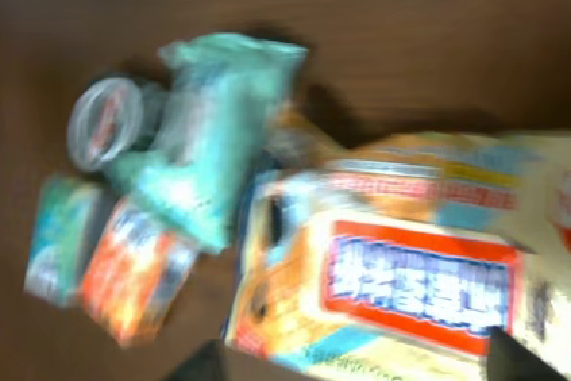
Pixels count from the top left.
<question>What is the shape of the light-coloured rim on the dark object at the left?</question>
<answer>The rim is circular.</answer>
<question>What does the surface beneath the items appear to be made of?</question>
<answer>Dark brown wood</answer>
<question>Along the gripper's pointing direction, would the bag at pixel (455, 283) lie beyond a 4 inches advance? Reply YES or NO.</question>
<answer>NO</answer>
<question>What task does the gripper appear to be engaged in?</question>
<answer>Picking up or sorting packaged items</answer>
